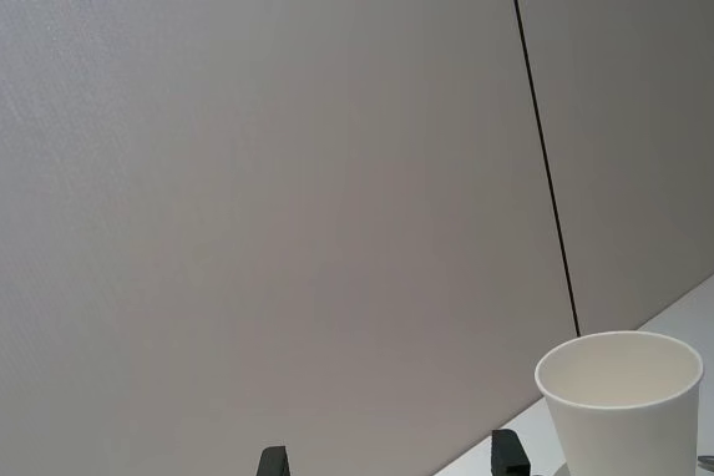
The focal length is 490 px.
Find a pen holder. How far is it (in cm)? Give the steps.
Position in the image: (621, 436)
Edges: (558, 437), (697, 445)
Size in pixels = √((697 - 558)² + (445 - 437)²) = 139 px
Physical size ≈ 7.4 cm
Depth = focal length · physical size / size in pixels = 490 · 7.4 / 139 = 26.1 cm
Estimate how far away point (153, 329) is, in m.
0.292
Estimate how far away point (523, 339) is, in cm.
45.0
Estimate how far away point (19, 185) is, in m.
0.252
